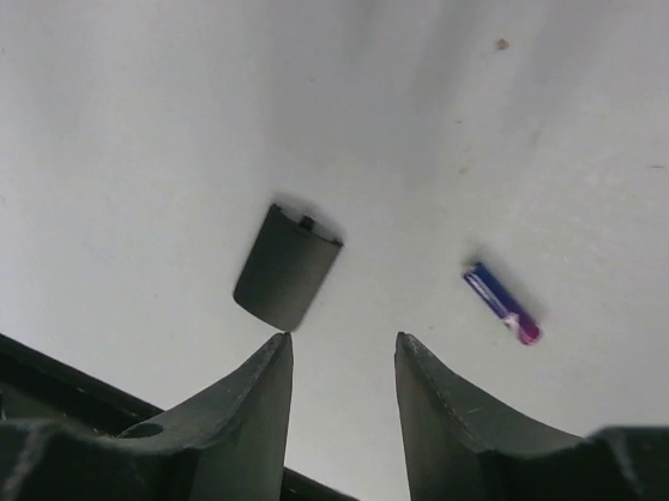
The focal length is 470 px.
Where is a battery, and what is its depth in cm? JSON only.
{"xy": [478, 276], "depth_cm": 20.1}
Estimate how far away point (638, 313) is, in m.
0.20
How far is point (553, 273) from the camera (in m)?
0.20
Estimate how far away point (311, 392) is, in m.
0.26
